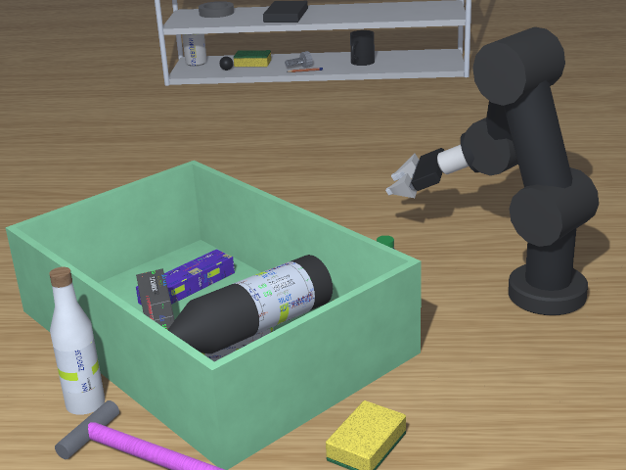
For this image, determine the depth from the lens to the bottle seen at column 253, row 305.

It's roughly 1.43 m from the lens.

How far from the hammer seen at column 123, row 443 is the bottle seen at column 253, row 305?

Estimated: 0.28 m.

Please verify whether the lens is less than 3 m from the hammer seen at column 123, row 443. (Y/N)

Y

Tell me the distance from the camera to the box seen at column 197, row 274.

The box seen at column 197, row 274 sits about 1.70 m away.

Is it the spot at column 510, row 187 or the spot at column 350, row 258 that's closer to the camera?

The spot at column 350, row 258.

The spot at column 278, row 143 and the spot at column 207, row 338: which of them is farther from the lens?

Looks like the spot at column 278, row 143.

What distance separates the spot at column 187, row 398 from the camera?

Estimated at 1.29 m.

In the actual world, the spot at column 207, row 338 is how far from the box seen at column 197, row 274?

It's about 0.33 m.

